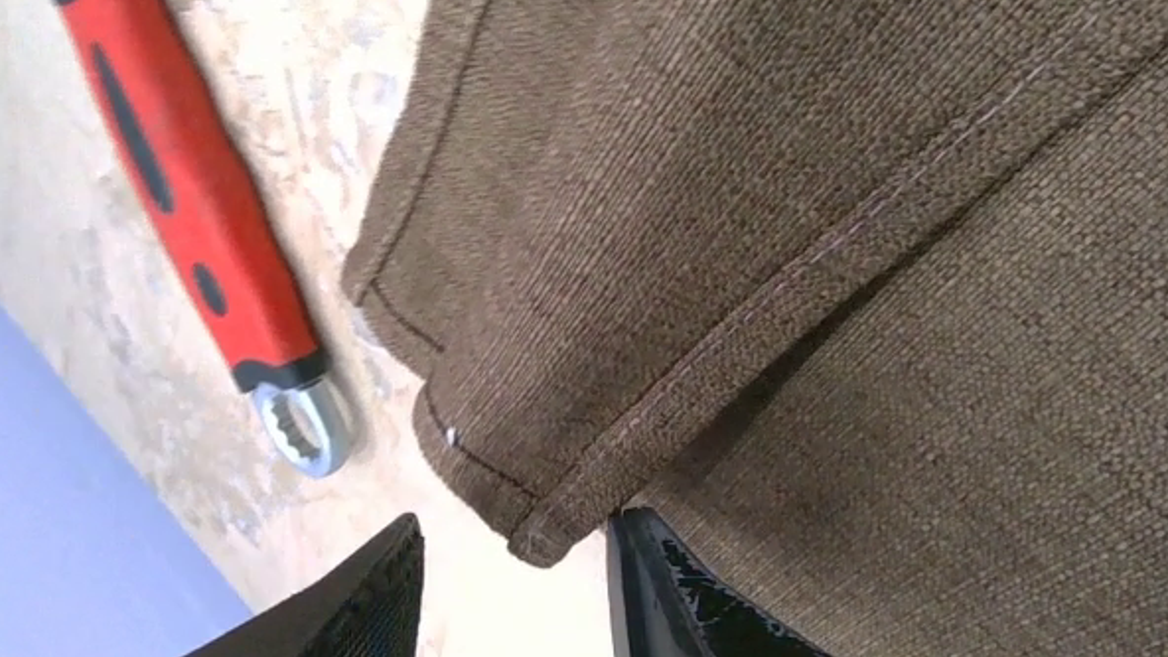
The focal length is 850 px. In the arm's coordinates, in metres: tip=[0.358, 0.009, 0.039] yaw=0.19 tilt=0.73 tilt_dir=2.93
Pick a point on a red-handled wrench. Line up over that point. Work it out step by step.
Red-handled wrench: at (192, 178)
Spot straight below the gripper: (528, 528)
Gap right in the image ≈ -0.112 m
Gap up in the image ≈ 0.036 m
Image right, in the arm's axes = (cos(yaw), sin(yaw)) = (cos(0.19), sin(0.19)) = (0.982, 0.189)
Image up, in the arm's axes = (-sin(yaw), cos(yaw)) = (-0.189, 0.982)
Move = gap right * image right + gap up * image up = -0.112 * (0.982, 0.189) + 0.036 * (-0.189, 0.982) = (-0.117, 0.014) m
New position = tip + move = (0.358, 0.009) + (-0.117, 0.014) = (0.241, 0.023) m
Length of the move = sqrt((-0.117)^2 + 0.014^2) = 0.118 m
Already lined up (within 0.02 m)? 0.118 >= 0.02, so no
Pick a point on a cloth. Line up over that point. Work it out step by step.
Cloth: at (871, 257)
Spot straight below the gripper: (528, 528)
Gap right in the image ≈ 0.043 m
Gap up in the image ≈ 0.057 m
Image right, in the arm's axes = (cos(yaw), sin(yaw)) = (cos(0.19), sin(0.19)) = (0.982, 0.189)
Image up, in the arm's axes = (-sin(yaw), cos(yaw)) = (-0.189, 0.982)
Move = gap right * image right + gap up * image up = 0.043 * (0.982, 0.189) + 0.057 * (-0.189, 0.982) = (0.031, 0.064) m
New position = tip + move = (0.358, 0.009) + (0.031, 0.064) = (0.389, 0.073) m
Length of the move = sqrt(0.031^2 + 0.064^2) = 0.071 m
Already lined up (within 0.02 m)? 0.071 >= 0.02, so no
